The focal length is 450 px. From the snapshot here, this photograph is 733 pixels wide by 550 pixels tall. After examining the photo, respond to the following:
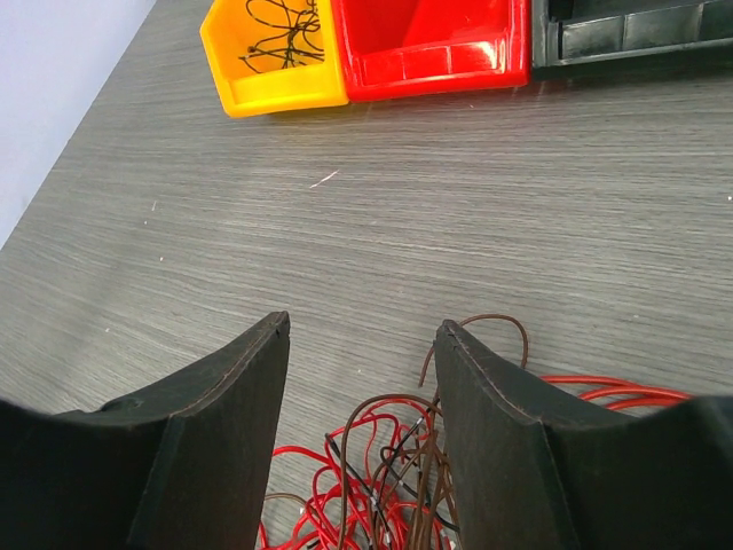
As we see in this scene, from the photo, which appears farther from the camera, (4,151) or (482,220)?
(4,151)

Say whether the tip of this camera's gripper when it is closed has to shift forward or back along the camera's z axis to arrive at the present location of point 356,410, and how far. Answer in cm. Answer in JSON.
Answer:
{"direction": "forward", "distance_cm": 8.2}

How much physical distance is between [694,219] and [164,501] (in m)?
0.239

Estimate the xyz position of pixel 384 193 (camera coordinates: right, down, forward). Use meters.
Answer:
(0.011, -0.054, 0.296)

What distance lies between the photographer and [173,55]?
523 mm

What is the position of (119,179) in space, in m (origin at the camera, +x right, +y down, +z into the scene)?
(-0.256, -0.098, 0.458)

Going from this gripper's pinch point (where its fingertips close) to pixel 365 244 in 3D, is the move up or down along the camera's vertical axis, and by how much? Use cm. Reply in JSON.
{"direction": "up", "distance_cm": 3.7}

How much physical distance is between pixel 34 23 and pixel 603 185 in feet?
2.256

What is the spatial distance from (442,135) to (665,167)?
129 millimetres

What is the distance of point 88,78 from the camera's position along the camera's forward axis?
0.619 metres

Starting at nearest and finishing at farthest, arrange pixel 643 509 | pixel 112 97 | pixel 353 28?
pixel 643 509
pixel 353 28
pixel 112 97

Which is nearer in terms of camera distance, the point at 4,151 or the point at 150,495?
the point at 150,495

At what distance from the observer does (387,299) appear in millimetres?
262

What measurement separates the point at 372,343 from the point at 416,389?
0.123 ft

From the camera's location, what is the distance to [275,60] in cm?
37.3

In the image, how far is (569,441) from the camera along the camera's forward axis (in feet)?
0.166

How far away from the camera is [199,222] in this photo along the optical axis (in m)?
0.370

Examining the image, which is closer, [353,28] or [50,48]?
[353,28]

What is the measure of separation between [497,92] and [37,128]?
1.955ft

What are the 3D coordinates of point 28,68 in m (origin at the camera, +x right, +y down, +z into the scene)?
(-0.430, -0.261, 0.562)

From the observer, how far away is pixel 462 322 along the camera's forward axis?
0.768 feet

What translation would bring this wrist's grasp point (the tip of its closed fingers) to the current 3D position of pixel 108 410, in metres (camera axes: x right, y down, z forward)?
(-0.039, 0.004, -0.079)

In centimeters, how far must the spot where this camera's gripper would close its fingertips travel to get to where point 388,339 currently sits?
10.4

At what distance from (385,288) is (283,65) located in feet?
0.759

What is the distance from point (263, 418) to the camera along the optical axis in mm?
115

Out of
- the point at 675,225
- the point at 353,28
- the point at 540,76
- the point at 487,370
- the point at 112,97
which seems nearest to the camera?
the point at 487,370

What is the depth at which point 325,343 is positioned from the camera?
0.268 m
